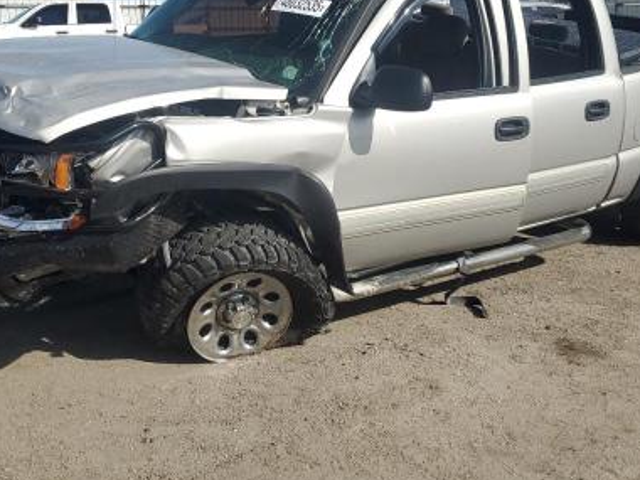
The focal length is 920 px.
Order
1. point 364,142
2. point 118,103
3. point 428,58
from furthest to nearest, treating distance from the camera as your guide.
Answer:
point 428,58 > point 364,142 > point 118,103

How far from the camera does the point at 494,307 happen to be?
16.8 feet

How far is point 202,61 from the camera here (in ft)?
14.3

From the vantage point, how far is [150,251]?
370 centimetres

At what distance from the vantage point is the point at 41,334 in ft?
14.9

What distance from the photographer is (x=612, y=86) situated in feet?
17.8

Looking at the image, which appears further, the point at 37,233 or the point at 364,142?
the point at 364,142

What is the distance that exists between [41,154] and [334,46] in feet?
4.91

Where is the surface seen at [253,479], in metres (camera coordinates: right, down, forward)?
(-0.24, 0.85, 3.32)

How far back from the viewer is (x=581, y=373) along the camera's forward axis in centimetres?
432

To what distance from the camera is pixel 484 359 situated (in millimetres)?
4423

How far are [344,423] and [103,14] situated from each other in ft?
65.4

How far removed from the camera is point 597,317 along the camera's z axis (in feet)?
16.5

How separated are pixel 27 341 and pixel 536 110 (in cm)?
288

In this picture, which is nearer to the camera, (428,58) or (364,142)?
(364,142)

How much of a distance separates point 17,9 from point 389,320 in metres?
28.0

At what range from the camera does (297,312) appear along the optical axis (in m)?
4.34

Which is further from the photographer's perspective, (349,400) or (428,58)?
(428,58)

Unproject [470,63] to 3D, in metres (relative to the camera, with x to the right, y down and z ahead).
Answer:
(0.80, -0.94, 4.86)

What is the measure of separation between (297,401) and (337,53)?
5.22 ft

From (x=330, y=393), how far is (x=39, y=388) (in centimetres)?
125

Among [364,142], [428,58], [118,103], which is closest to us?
[118,103]

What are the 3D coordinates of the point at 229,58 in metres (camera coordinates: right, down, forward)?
(-0.45, -0.91, 4.54)
